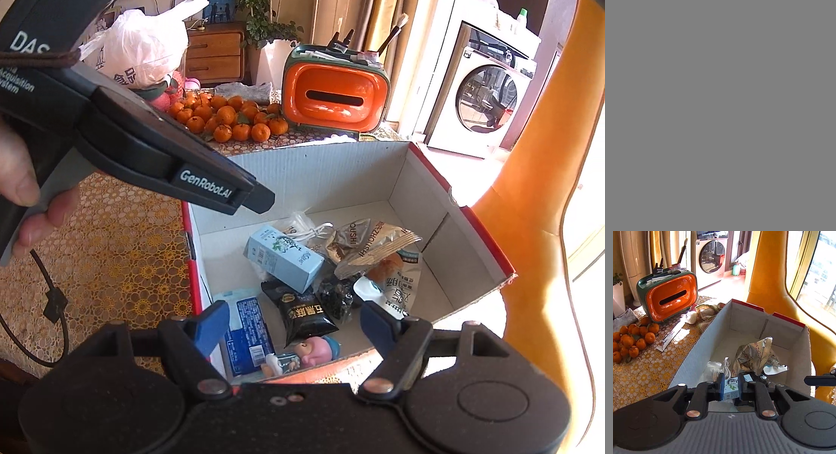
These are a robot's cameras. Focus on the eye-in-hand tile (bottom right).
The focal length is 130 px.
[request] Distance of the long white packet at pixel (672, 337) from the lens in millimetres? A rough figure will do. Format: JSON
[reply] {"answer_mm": 360}
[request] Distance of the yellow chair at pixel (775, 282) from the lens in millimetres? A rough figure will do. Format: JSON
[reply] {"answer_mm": 496}
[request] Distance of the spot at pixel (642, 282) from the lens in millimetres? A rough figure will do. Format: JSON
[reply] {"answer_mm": 331}
